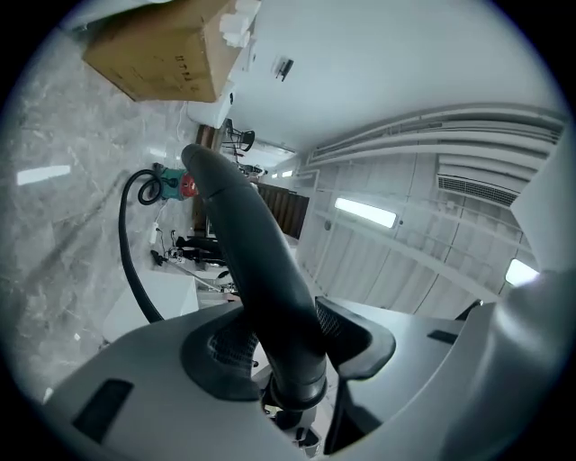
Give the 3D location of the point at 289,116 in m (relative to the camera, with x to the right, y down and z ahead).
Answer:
(0.047, -2.065, 1.991)

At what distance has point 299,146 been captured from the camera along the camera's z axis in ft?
11.177

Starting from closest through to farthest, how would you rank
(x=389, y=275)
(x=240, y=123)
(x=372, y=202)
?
(x=389, y=275)
(x=372, y=202)
(x=240, y=123)

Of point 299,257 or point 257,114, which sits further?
point 299,257

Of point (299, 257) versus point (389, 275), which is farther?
point (299, 257)

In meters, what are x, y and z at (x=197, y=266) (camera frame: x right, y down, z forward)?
(-2.201, 0.835, 2.965)

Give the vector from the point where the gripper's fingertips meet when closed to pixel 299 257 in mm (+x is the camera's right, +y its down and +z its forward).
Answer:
(340, 660, 3614)

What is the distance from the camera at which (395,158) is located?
1.565 meters

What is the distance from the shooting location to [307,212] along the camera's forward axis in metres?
3.516

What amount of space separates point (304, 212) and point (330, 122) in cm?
234.5

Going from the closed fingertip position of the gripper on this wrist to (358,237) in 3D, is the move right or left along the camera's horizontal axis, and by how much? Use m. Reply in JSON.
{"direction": "right", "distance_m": 1.235}

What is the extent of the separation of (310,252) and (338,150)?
8.191 feet

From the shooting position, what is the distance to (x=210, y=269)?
305.0 centimetres

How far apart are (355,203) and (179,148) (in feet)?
8.455

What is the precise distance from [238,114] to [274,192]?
2.562 m

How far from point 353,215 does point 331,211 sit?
0.678m

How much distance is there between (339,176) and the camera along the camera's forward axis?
277.9 centimetres

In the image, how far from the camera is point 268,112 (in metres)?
1.923

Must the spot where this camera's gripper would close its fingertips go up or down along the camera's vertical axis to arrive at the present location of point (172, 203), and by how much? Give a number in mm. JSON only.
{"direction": "up", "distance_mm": 450}

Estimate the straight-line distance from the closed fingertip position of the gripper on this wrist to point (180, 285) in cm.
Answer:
134.2

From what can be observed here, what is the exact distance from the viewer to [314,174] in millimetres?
3317

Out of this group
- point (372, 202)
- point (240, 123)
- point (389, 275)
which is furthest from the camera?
point (240, 123)

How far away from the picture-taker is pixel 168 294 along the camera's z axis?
2.737ft

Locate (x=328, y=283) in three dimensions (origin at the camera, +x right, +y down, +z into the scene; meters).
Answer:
(0.896, 1.105, 2.783)

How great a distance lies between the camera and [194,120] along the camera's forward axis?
4.229 feet

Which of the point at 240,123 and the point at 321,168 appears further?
the point at 321,168

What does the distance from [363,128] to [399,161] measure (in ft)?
2.703
